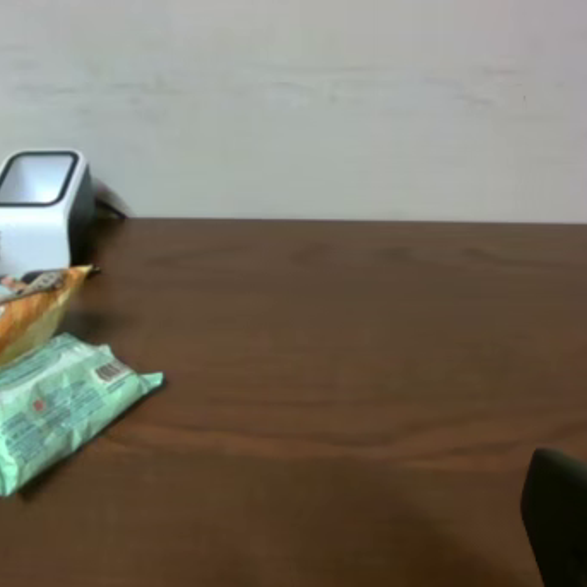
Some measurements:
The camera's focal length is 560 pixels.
TCP lateral offset to the packet located at (38, 408): left by 108 millimeters
